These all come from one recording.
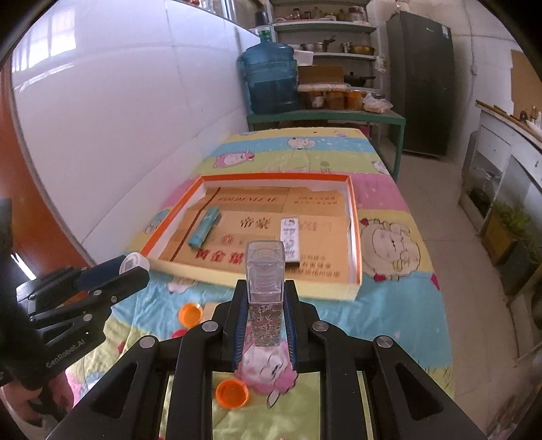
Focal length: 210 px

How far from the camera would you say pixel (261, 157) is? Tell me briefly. Roughly 0.530 m.
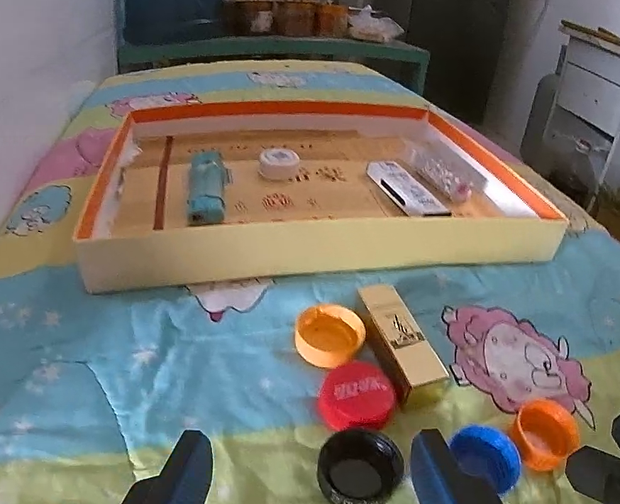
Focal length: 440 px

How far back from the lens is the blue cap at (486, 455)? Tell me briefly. Approximately 0.144 m.
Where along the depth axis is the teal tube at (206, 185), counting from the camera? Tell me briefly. Estimated at 0.276 m.
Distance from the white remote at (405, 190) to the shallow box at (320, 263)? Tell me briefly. Close to 0.105 m.
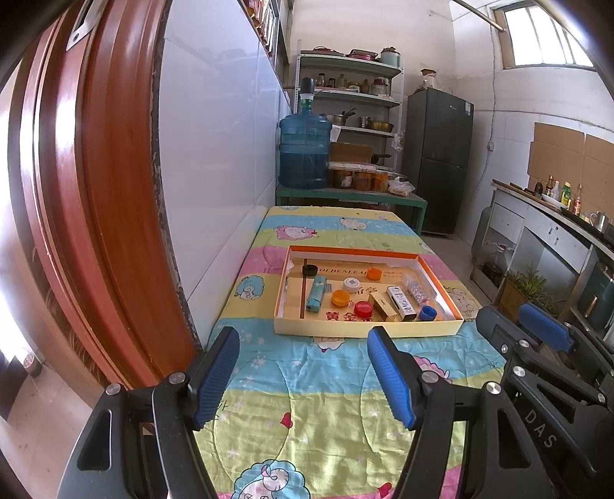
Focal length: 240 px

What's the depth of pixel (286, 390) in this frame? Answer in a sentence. It's about 0.250 m away.
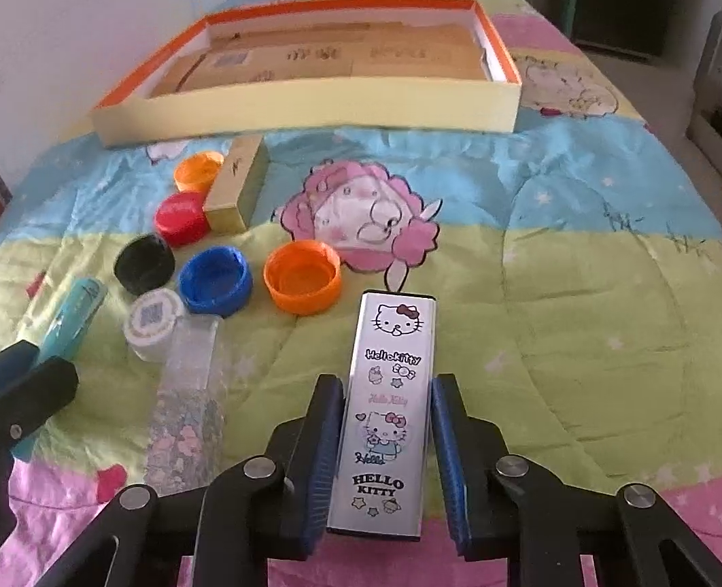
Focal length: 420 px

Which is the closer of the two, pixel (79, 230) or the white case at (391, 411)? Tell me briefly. the white case at (391, 411)
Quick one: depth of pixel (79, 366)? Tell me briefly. Depth: 0.154 m.
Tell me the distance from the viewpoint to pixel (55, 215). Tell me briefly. 0.222 m from the camera.
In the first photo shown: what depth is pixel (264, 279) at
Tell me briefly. 0.109 m or so.
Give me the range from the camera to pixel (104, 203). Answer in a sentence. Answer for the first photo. Its depth is about 0.286 m.
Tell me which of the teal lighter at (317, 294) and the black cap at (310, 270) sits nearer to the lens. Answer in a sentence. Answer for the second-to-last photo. The teal lighter is nearer.
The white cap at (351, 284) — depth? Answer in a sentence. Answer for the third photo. The camera is 0.412 m from the white cap at (351, 284).
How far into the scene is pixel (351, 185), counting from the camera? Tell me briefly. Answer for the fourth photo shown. 0.207 m from the camera.
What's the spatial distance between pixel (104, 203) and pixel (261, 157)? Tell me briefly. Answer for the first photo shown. 0.394 m
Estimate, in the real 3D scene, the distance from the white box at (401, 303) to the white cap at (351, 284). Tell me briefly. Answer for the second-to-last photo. Looks like 0.095 m.
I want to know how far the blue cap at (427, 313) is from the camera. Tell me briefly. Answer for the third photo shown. About 0.356 m.
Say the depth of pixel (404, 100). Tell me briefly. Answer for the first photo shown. Estimated at 1.278 m.
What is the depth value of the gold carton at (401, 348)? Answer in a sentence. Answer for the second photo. I'd say 0.173 m.
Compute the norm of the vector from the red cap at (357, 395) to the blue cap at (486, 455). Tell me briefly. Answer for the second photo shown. Just about 0.057 m.
